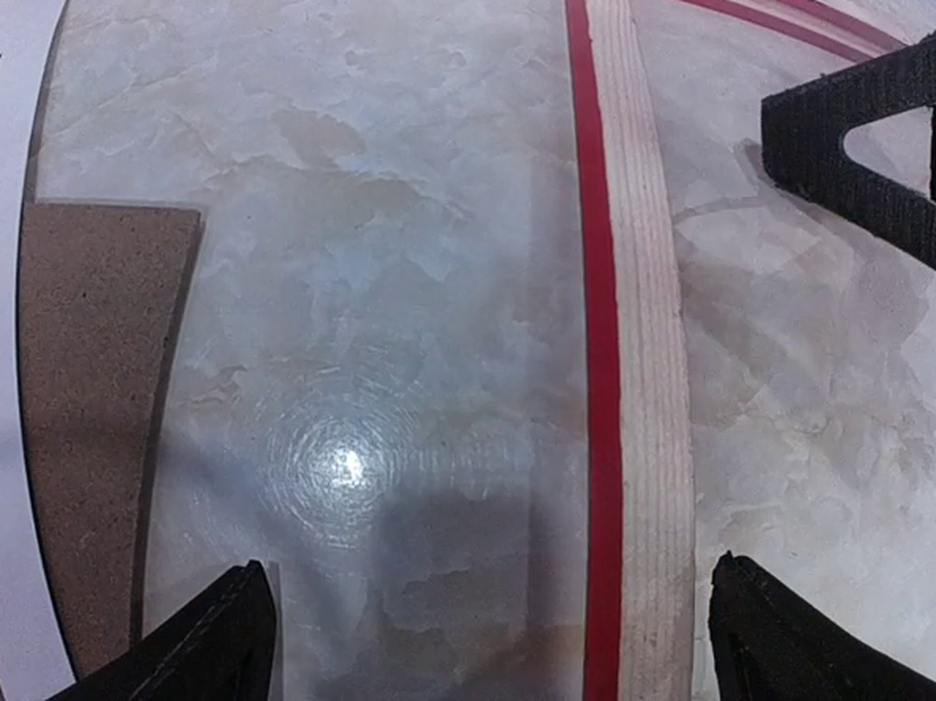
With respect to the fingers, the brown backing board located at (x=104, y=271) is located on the left.
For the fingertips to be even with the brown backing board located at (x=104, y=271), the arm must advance 4.5 cm.
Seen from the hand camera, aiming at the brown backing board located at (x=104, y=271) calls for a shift up.
